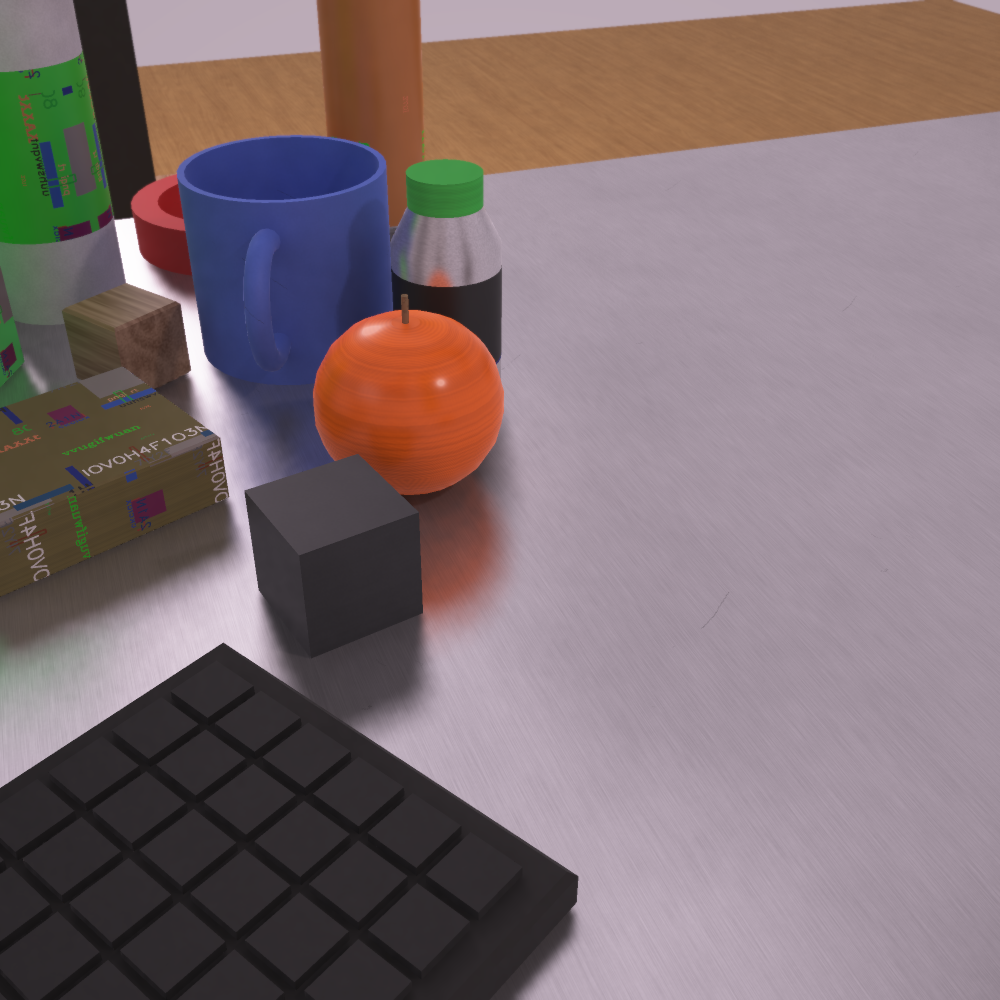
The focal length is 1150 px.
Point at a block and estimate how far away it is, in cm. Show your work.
Position in the image: (336, 553)
Edge pixels: (312, 469), (365, 635)
Apparent size = √((365 − 312)² + (635 − 469)²) = 174 px
Actual size ≈ 5.5 cm
Distance from the camera = focal length × actual size / apparent size = 1150 × 5.5 / 174 = 36.4 cm
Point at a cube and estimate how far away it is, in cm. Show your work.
Position in the image: (128, 335)
Edge pixels: (71, 351), (183, 326)
Apparent size = √((183 − 71)² + (351 − 326)²) = 115 px
Actual size ≈ 4.8 cm
Distance from the camera = focal length × actual size / apparent size = 1150 × 4.8 / 115 = 48.0 cm
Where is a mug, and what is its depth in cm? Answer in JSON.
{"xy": [300, 243], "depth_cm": 46.1}
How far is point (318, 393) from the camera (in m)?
0.404
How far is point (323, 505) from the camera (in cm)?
35.1
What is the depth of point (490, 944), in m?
0.255
